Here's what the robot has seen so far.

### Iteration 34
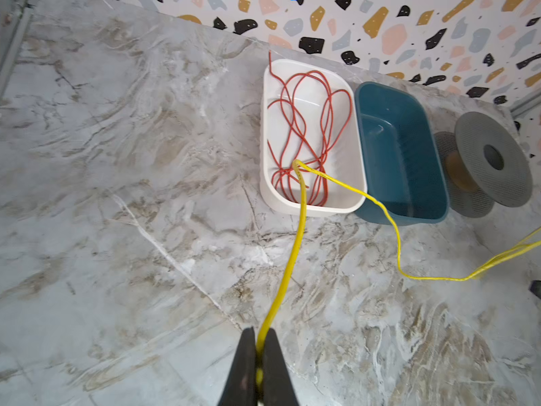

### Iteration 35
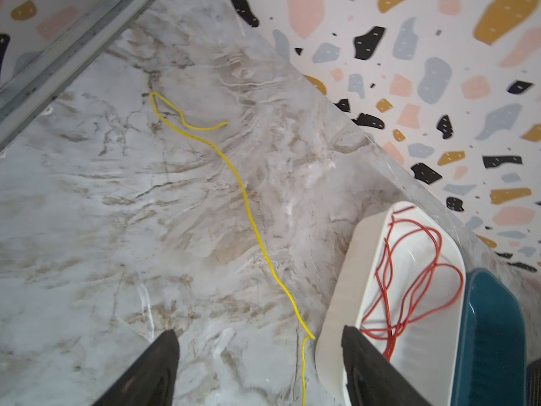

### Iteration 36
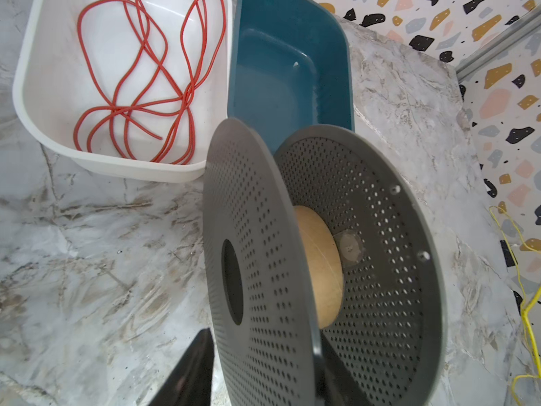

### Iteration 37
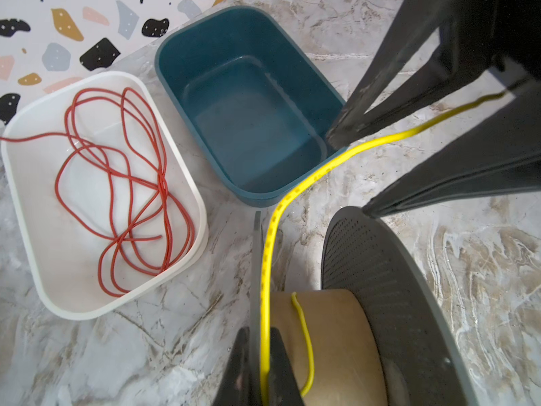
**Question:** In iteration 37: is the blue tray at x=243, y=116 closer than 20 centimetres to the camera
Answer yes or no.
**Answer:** no

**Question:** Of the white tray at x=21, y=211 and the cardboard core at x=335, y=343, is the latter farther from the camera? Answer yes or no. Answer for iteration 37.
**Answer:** no

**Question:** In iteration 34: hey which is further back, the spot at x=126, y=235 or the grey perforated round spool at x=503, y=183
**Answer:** the grey perforated round spool at x=503, y=183

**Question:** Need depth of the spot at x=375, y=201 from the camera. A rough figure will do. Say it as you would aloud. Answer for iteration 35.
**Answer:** thirty-seven centimetres

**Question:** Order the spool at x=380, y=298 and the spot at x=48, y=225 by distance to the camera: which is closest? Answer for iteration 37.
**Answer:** the spool at x=380, y=298

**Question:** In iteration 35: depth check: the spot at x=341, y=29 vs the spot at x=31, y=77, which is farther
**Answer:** the spot at x=341, y=29

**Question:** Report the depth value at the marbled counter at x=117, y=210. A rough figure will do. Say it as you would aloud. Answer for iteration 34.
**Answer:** thirty centimetres

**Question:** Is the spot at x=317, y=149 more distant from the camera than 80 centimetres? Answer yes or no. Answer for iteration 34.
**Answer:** no

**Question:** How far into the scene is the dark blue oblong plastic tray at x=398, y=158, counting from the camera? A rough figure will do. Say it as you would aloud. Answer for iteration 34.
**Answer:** forty-eight centimetres

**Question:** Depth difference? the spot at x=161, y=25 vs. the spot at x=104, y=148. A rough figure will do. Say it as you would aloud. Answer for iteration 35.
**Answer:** five centimetres

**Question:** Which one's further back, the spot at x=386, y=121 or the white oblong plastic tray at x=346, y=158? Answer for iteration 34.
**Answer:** the spot at x=386, y=121

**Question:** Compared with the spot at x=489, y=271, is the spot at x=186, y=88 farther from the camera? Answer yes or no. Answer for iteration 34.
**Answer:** no

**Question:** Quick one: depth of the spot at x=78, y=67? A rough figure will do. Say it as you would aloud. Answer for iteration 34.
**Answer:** thirty-four centimetres

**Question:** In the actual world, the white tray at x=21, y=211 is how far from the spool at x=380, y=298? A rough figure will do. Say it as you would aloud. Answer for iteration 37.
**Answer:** thirty-two centimetres

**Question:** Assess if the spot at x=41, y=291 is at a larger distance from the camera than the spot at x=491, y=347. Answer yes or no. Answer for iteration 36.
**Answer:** no

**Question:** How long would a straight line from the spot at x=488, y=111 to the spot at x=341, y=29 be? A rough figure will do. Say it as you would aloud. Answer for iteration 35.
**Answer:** twenty-two centimetres

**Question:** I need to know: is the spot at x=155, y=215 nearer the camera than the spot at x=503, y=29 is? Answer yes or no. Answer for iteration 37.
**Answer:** no

